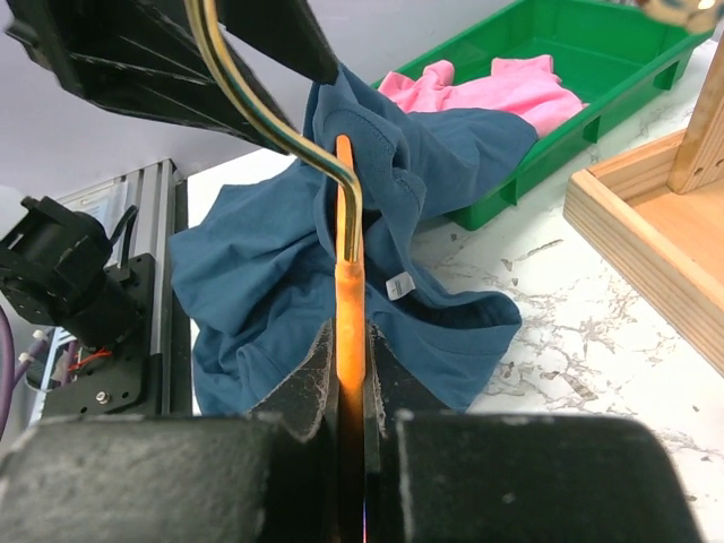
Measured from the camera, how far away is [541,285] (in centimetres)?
38.4

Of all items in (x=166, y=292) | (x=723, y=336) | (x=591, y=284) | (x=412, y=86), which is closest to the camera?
(x=723, y=336)

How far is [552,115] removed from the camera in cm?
44.1

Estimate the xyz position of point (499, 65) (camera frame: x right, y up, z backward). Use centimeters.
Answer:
(19.3, 28.7, -60.8)

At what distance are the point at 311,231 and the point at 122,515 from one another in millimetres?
365

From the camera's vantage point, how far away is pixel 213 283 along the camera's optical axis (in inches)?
15.67

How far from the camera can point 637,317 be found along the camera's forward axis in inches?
13.58

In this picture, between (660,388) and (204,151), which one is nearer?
(660,388)

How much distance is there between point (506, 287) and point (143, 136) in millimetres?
558

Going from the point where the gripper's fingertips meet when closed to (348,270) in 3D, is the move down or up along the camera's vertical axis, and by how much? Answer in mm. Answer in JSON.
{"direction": "up", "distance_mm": 21}

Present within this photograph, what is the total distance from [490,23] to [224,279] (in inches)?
19.68

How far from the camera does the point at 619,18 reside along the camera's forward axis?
1.780 feet

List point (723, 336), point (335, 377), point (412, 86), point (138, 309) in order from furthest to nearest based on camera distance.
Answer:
point (412, 86) > point (138, 309) > point (723, 336) > point (335, 377)

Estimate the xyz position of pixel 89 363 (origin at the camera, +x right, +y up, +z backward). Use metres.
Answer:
(-0.263, -0.089, -0.427)

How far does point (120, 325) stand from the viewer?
43.0 cm

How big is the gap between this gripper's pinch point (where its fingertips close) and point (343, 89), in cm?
11.2

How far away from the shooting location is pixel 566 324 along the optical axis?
35.5cm

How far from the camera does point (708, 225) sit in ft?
1.240

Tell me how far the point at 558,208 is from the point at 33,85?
646 mm

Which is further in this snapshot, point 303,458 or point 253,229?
point 253,229

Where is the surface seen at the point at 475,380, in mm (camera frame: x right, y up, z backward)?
(79, -74, -302)

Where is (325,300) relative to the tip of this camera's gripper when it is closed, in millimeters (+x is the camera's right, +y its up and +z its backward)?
(-29, -4, -242)

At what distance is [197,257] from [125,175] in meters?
0.361

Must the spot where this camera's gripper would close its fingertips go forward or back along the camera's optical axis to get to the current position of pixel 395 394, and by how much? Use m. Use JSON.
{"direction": "back", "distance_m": 0.062}

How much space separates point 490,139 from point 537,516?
0.397 meters

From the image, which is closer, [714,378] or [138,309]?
[714,378]

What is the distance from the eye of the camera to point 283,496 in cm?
4.2
